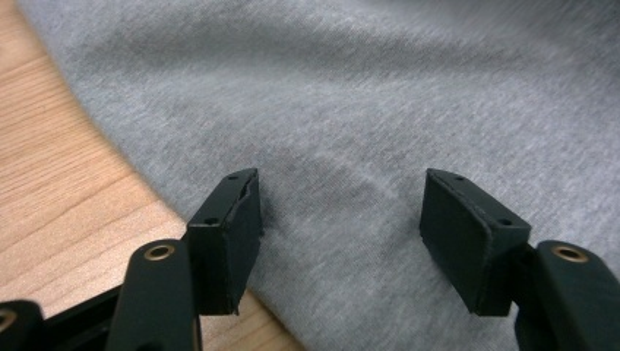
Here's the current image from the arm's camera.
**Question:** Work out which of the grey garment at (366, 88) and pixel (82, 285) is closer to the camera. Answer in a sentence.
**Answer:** In the depth comparison of the grey garment at (366, 88) and pixel (82, 285), the closer one is pixel (82, 285).

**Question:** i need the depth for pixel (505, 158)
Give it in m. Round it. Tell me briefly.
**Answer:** The camera is separated from pixel (505, 158) by 0.10 metres.

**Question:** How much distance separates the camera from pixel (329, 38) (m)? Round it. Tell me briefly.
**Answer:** Looking through the camera, pixel (329, 38) is about 0.12 metres away.

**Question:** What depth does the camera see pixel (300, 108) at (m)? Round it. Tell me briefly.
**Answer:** Pixel (300, 108) appears at a camera distance of 0.11 metres.

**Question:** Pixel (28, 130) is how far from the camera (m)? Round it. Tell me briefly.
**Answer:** The camera's distance to pixel (28, 130) comes out to 0.12 metres.

